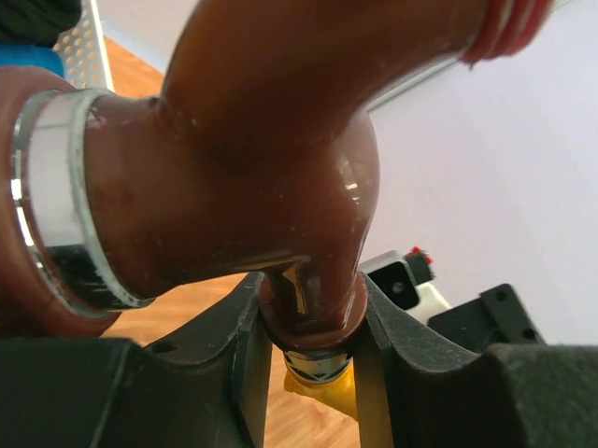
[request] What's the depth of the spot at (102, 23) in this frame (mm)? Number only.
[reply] 589
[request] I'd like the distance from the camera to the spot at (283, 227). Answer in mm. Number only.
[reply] 63
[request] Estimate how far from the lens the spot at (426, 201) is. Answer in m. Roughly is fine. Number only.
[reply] 0.85
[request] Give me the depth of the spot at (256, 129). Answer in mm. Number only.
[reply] 53
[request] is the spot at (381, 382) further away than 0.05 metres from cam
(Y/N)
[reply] Y
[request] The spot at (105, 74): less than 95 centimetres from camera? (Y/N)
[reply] Y
